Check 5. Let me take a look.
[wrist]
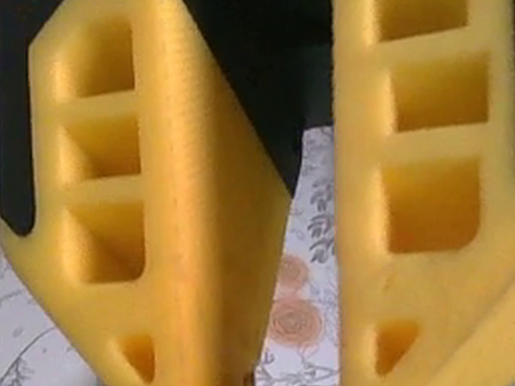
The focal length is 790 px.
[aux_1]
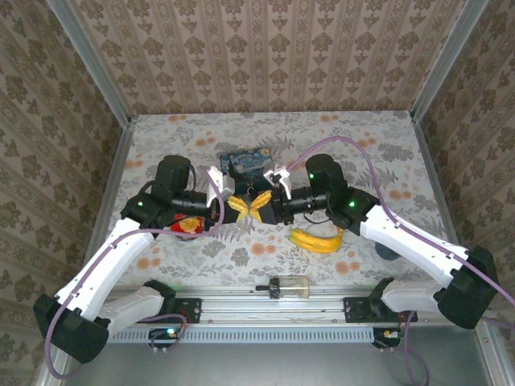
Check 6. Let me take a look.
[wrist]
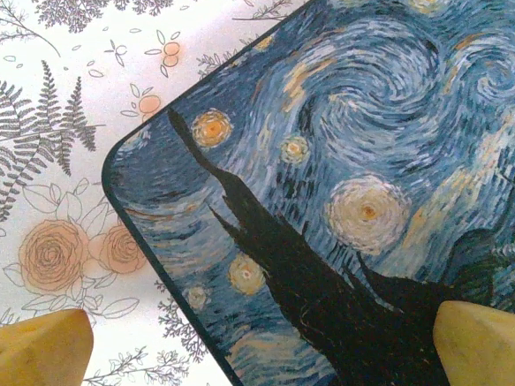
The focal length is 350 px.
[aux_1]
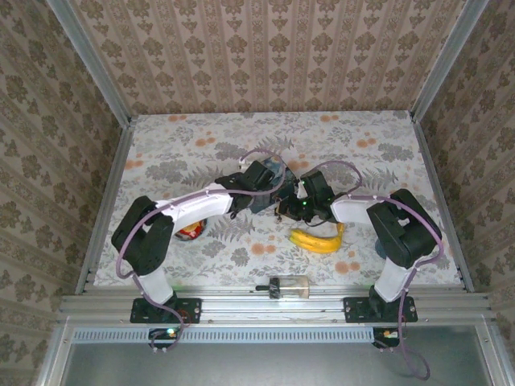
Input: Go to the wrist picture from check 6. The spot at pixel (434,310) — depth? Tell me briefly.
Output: Approximately 0.099 metres.
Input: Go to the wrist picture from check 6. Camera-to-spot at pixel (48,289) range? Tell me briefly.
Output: 0.182 metres, roughly.
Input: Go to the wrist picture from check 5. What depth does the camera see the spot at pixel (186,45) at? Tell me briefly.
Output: Roughly 0.104 metres from the viewpoint.
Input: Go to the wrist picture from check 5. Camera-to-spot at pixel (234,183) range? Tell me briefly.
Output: 0.114 metres or so.
